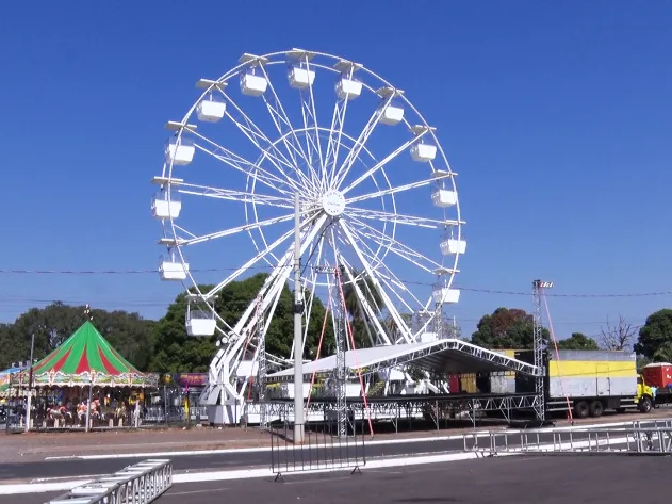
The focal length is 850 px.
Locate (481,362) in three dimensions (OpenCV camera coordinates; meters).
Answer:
(6.98, 5.30, 40.33)

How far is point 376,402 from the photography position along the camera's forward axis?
3765 cm

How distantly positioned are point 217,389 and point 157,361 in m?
33.8

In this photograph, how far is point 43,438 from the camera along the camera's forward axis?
36640 mm

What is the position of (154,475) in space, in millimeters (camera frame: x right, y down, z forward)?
(-3172, 3922, 14969)

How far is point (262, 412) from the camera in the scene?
134ft

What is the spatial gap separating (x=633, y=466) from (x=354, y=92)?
94.9 ft

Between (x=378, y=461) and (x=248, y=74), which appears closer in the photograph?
(x=378, y=461)

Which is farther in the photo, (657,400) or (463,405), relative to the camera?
(657,400)

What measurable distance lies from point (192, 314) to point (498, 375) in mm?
17148

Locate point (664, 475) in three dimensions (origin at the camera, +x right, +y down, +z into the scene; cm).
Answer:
(625, 426, 1595)

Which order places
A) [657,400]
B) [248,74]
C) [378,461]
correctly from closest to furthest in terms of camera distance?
[378,461] → [248,74] → [657,400]

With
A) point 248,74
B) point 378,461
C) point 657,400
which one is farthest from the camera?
point 657,400

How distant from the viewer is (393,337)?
5166cm

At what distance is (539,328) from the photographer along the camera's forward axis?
1533 inches

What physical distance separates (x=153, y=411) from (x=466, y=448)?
33.1 meters

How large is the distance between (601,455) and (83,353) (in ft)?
92.0

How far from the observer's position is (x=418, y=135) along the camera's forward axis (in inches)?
1817

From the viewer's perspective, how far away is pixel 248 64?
4040 cm

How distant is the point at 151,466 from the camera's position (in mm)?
14939

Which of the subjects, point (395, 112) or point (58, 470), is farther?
point (395, 112)

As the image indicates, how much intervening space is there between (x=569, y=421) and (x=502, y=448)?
56.9 ft

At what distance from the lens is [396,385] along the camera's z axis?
47.0 meters
